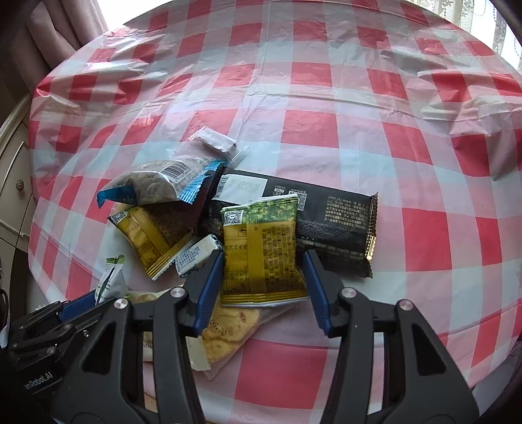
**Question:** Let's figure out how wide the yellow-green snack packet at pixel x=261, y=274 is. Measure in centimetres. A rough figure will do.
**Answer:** about 4 centimetres

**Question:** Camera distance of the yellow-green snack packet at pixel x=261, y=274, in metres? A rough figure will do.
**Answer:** about 0.11 metres

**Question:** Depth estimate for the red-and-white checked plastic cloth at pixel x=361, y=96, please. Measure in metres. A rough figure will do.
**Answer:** about 0.21 metres

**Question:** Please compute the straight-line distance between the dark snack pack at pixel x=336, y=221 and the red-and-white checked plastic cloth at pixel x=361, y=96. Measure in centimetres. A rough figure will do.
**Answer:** about 18 centimetres

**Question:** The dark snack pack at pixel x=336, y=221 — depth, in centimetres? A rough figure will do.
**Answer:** about 13 centimetres

